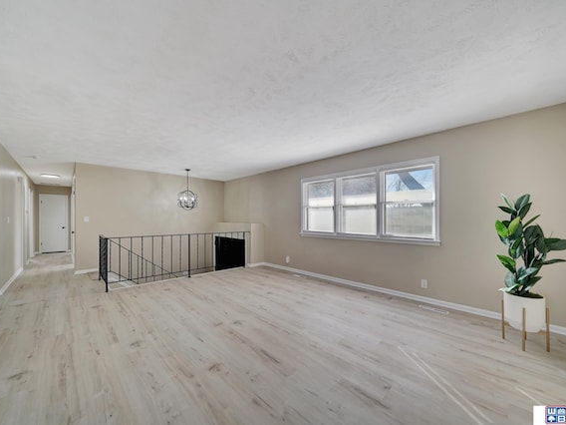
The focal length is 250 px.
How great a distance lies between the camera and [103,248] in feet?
16.3

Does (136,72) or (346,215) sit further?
(346,215)

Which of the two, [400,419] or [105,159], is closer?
[400,419]

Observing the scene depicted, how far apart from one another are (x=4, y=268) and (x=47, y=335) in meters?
2.97

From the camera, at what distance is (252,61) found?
196 cm

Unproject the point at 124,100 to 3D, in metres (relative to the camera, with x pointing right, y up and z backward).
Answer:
(-1.67, 1.18, -2.61)

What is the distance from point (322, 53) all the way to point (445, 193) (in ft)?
8.98

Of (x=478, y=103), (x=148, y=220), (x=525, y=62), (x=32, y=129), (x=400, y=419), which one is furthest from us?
(x=148, y=220)

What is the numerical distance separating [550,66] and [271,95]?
2390mm

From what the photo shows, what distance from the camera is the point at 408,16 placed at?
4.92 feet

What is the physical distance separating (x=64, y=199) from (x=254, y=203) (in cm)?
785

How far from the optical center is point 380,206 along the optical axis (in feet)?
13.7

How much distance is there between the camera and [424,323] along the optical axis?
295 centimetres

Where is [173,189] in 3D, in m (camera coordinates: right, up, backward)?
(-3.17, 0.68, -7.21)

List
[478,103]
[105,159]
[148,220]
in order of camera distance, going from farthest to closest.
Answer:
[148,220], [105,159], [478,103]

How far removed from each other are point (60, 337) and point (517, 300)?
4719mm

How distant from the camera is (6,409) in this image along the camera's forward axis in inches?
66.2

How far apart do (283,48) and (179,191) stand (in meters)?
6.31

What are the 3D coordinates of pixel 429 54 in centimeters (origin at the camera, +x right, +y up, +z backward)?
(112, 121, -185)

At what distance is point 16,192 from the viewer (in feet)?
17.8

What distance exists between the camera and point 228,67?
6.71 feet

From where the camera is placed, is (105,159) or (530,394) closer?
(530,394)

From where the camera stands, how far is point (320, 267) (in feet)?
17.0
